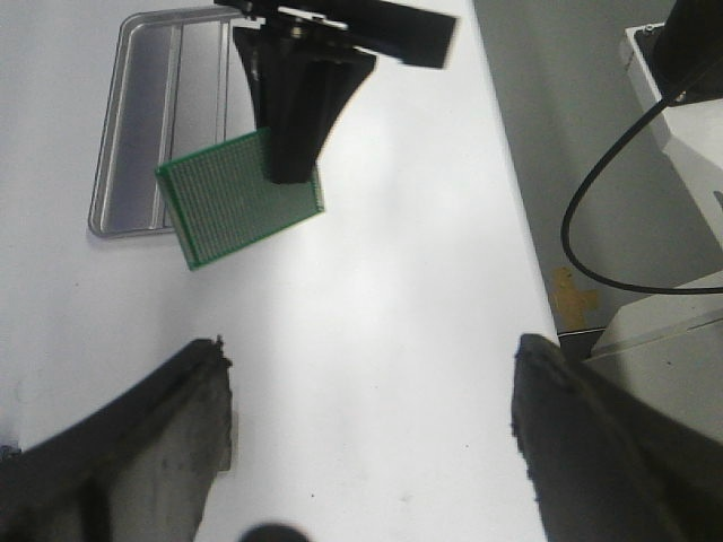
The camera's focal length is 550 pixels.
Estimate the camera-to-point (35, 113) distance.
48.6cm

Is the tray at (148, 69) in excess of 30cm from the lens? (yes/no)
Yes

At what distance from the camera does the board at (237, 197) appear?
26.1cm

